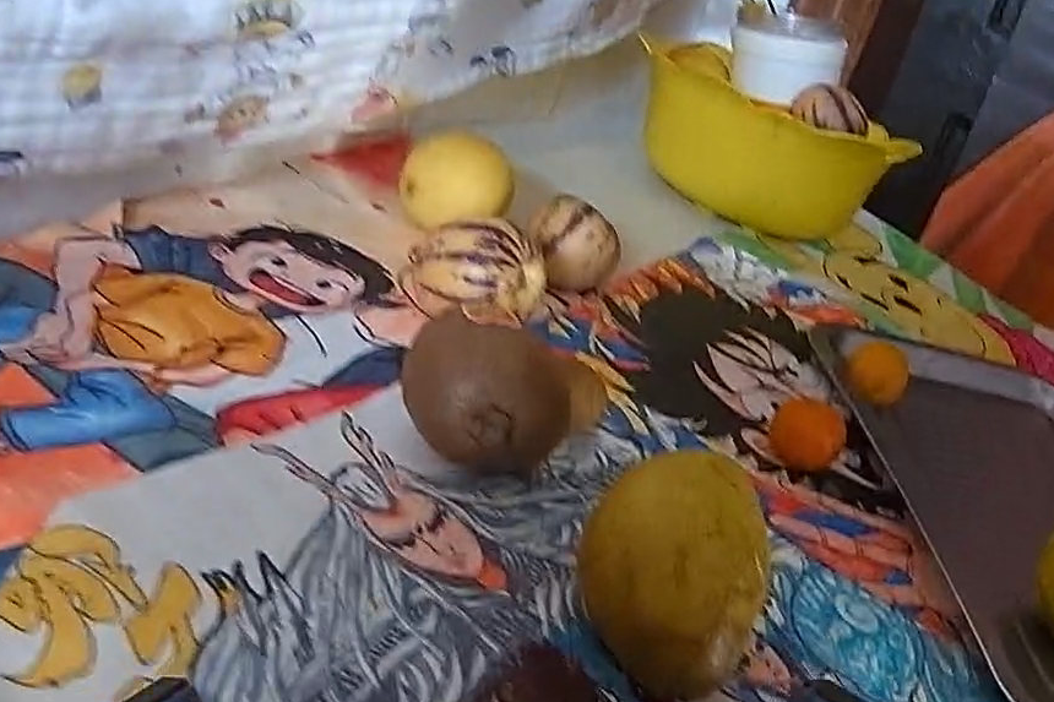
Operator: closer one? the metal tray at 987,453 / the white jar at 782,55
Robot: the metal tray
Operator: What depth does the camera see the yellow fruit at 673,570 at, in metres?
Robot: approx. 0.229 m
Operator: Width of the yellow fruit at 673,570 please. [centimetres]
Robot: approx. 5.1 cm
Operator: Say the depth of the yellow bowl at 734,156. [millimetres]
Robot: approx. 574 mm
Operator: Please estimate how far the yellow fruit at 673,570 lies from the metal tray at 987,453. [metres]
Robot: approx. 0.308 m
